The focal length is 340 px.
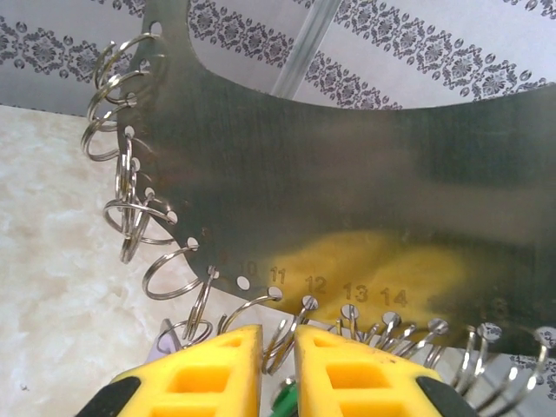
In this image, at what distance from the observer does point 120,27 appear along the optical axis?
568mm

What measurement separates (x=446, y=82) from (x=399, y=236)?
0.593m

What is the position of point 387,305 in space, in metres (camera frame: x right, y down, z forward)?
(0.031, 0.026, 0.095)

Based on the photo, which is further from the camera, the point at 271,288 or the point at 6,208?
the point at 6,208

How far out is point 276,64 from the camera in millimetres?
782

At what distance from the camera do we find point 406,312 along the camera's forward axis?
9.5 centimetres

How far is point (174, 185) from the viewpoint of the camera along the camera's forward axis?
0.101 metres

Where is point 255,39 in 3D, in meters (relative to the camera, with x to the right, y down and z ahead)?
(-0.047, -0.362, 0.713)

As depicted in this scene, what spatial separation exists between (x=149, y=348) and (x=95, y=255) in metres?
0.124

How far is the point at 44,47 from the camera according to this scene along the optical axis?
53.1 cm

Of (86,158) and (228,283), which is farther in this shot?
(86,158)

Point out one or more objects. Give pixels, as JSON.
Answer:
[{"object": "keyring", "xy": [350, 314]}]

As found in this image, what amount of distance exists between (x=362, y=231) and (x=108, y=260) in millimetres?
352

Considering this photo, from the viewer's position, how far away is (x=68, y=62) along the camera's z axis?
1.842 feet

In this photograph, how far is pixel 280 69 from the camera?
0.794 meters

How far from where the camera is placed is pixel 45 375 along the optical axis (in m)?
0.262

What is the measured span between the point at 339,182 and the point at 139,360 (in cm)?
29.2
